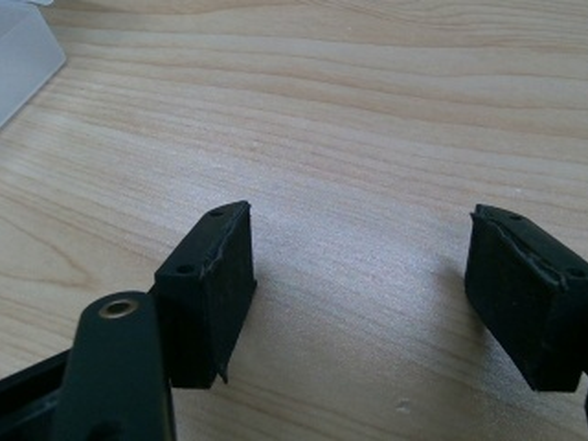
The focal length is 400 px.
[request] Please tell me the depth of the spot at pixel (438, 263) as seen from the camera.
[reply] 4.2 in
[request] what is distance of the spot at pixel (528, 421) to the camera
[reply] 3.4 in
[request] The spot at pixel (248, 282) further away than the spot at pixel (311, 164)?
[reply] no
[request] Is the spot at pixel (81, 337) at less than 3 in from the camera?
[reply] yes
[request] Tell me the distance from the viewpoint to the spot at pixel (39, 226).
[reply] 4.8 in
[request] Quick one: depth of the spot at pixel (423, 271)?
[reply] 4.2 in
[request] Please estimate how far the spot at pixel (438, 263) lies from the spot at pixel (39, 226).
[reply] 4.5 in
